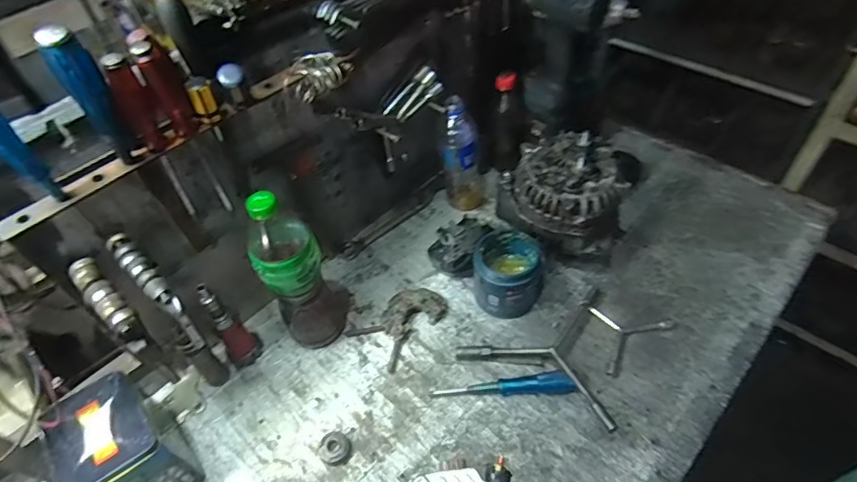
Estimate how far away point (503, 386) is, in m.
0.65
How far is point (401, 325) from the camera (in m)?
0.72
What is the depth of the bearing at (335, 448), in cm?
62.4
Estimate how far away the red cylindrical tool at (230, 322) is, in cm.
67.1
